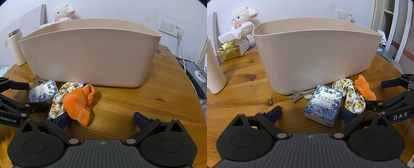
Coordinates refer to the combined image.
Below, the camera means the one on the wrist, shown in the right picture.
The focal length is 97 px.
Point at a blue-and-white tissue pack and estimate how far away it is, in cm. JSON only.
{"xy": [322, 104], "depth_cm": 14.0}
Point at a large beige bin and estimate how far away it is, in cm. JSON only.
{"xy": [310, 58], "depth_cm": 12.7}
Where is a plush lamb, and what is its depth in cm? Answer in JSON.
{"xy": [243, 22], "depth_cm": 30.2}
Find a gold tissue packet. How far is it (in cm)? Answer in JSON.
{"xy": [231, 50], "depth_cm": 27.6}
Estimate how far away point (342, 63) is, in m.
0.16
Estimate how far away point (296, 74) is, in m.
0.14
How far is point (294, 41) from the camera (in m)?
0.10
